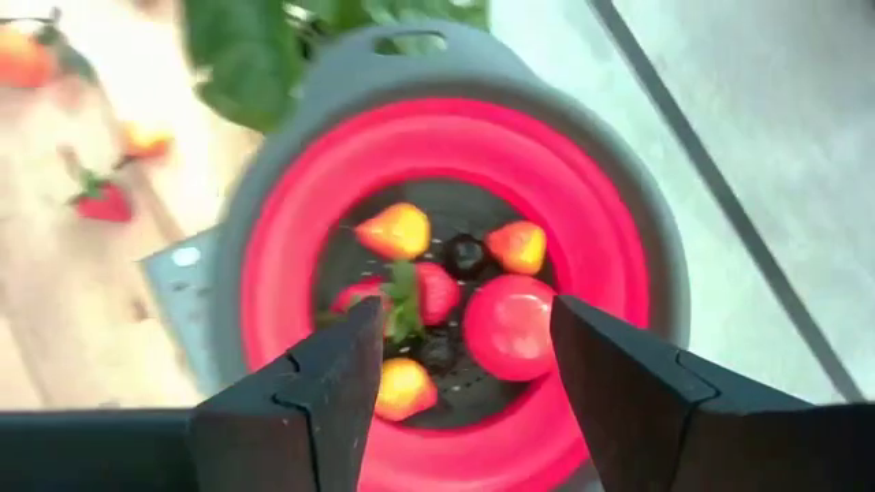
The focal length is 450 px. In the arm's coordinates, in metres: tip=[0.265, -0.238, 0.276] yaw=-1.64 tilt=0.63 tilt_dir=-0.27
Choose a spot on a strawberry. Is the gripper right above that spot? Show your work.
Strawberry: pixel (439, 287)
Spot straight below the gripper: (420, 340)
Error right in the picture ≈ 0.009 m
Error up in the picture ≈ 0.027 m
Picture right, in the arm's axes = (cos(yaw), sin(yaw)) = (cos(-1.64), sin(-1.64)) = (-0.069, -0.998)
Picture up, in the arm's axes = (-sin(yaw), cos(yaw)) = (0.998, -0.069)
Move = error right × picture right + error up × picture up = 0.009 × (-0.069, -0.998) + 0.027 × (0.998, -0.069) = (0.026, -0.011) m
Goal = tip + move = (0.265, -0.238) + (0.026, -0.011) = (0.291, -0.249) m
Length of the move = √(0.026² + (-0.011)²) = 0.028 m
Lined up (within 0.02 m)? 0.028 ≥ 0.02, so no
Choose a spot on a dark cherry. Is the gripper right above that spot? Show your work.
Dark cherry: pixel (466, 258)
Spot straight below the gripper: (420, 340)
Error right in the picture ≈ 0.025 m
Error up in the picture ≈ 0.044 m
Picture right, in the arm's axes = (cos(yaw), sin(yaw)) = (cos(-1.64), sin(-1.64)) = (-0.069, -0.998)
Picture up, in the arm's axes = (-sin(yaw), cos(yaw)) = (0.998, -0.069)
Move = error right × picture right + error up × picture up = 0.025 × (-0.069, -0.998) + 0.044 × (0.998, -0.069) = (0.042, -0.028) m
Goal = tip + move = (0.265, -0.238) + (0.042, -0.028) = (0.307, -0.266) m
Length of the move = √(0.042² + (-0.028)²) = 0.050 m
Lined up (within 0.02 m)? 0.050 ≥ 0.02, so no
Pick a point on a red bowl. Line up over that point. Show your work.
Red bowl: pixel (469, 141)
Spot straight below the gripper: (420, 340)
Error right in the picture ≈ 0.021 m
Error up in the picture ≈ 0.100 m
Picture right, in the arm's axes = (cos(yaw), sin(yaw)) = (cos(-1.64), sin(-1.64)) = (-0.069, -0.998)
Picture up, in the arm's axes = (-sin(yaw), cos(yaw)) = (0.998, -0.069)
Move = error right × picture right + error up × picture up = 0.021 × (-0.069, -0.998) + 0.100 × (0.998, -0.069) = (0.098, -0.028) m
Goal = tip + move = (0.265, -0.238) + (0.098, -0.028) = (0.363, -0.266) m
Length of the move = √(0.098² + (-0.028)²) = 0.102 m
Lined up already (within 0.02 m)? 0.102 ≥ 0.02, so no
